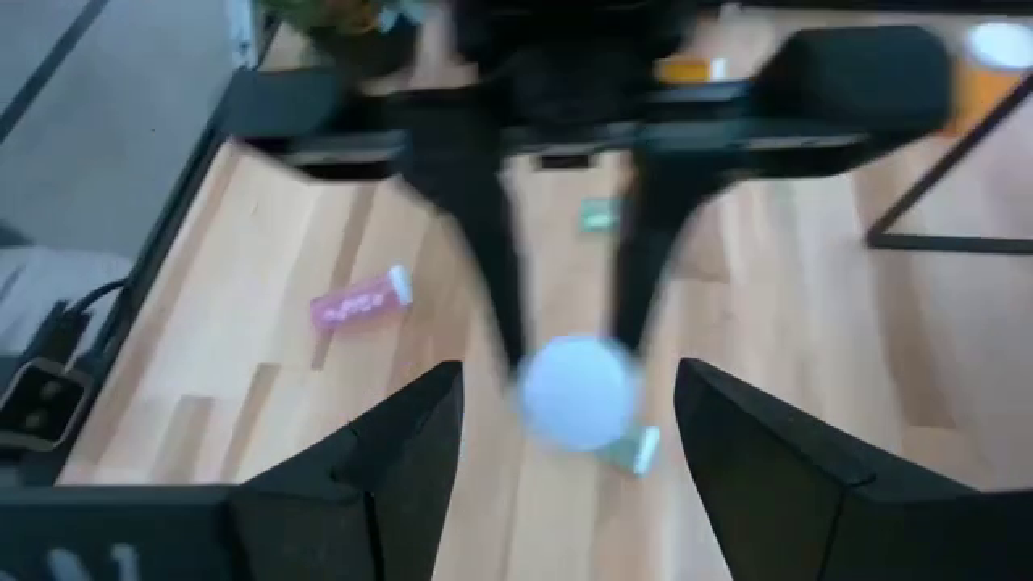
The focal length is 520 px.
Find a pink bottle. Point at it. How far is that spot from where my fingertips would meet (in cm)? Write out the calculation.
Where the fingertips would meet: at (574, 383), depth ≈ 10.9 cm
Pink bottle: at (378, 296), depth ≈ 34.1 cm
Forward = object depth - fingertip depth = 34.1 - 10.9 = 23.2 cm
Right of the fingertips ≈ -10.5 cm
Down from the fingertips ≈ -1.7 cm
Distance = sqrt(forward^2 + right^2 + down^2) = sqrt(23.2^2 + (-10.5)^2 + (-1.7)^2) = 25.5 cm
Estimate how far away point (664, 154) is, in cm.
13.0
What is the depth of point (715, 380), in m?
0.092
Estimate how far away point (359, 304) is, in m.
0.341
